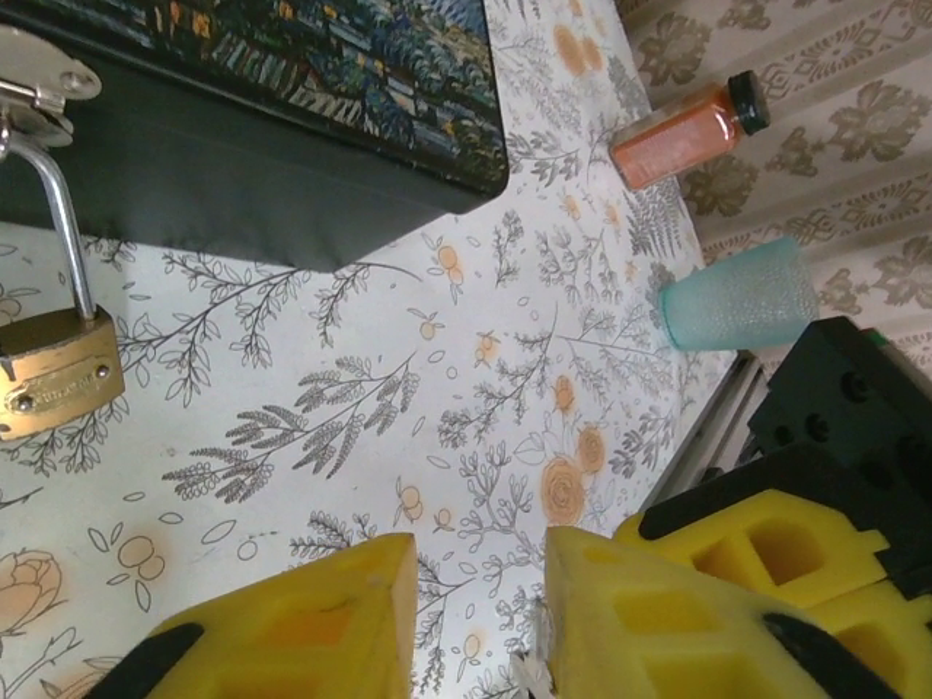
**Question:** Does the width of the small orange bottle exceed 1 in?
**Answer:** yes

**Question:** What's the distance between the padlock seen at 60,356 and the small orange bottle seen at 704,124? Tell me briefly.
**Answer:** About 15.8 in.

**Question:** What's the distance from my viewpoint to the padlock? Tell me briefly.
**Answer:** Approximately 5.2 in.

